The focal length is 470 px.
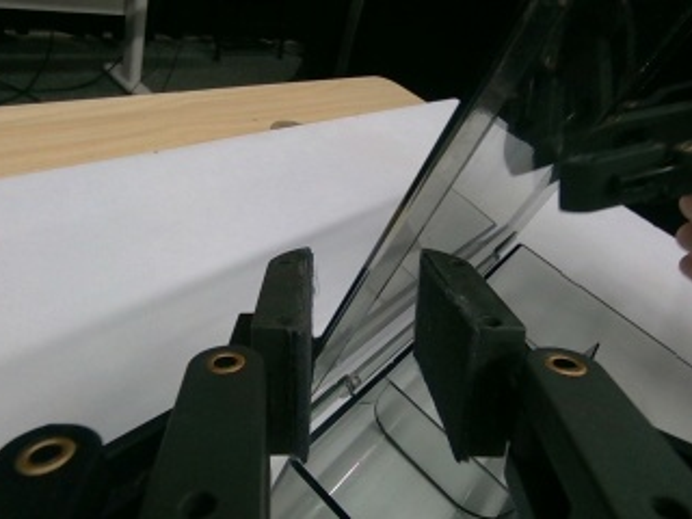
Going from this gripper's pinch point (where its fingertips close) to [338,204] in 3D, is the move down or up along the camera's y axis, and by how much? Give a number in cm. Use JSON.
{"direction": "up", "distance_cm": 4.3}

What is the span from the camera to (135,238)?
216 mm

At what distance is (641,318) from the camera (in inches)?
13.12

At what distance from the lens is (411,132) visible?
0.432 m

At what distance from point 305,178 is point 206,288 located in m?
0.125

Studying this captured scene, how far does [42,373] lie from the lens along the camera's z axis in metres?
0.156

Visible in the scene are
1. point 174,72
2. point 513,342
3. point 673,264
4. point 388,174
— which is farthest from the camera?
point 174,72

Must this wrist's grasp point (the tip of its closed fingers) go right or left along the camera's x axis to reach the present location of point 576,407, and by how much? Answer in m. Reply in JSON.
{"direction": "right", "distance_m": 0.020}

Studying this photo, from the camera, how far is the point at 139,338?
0.180 metres

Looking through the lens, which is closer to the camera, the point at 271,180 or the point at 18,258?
the point at 18,258

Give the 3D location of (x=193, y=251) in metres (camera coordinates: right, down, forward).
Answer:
(-0.074, -0.004, 0.224)

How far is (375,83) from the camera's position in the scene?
1.856 ft

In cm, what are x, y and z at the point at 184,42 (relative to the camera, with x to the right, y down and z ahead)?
(-72.6, -97.9, 207.3)

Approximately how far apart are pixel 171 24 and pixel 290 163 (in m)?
2.030

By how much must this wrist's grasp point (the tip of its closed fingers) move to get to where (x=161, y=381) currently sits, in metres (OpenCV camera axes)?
(-0.073, 0.038, 0.056)

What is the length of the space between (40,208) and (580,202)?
23.8cm

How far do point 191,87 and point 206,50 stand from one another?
396 mm

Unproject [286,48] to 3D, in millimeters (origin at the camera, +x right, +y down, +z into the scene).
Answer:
(-313, -1103, 2438)

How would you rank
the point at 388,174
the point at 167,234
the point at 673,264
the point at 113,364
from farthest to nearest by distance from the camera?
the point at 673,264 → the point at 388,174 → the point at 167,234 → the point at 113,364

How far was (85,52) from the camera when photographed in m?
1.663

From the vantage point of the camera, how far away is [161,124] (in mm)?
336

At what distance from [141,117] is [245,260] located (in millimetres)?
174

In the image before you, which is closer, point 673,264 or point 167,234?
point 167,234

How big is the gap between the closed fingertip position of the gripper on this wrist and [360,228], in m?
0.179

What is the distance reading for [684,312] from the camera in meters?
0.363

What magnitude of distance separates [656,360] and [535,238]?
15.0cm
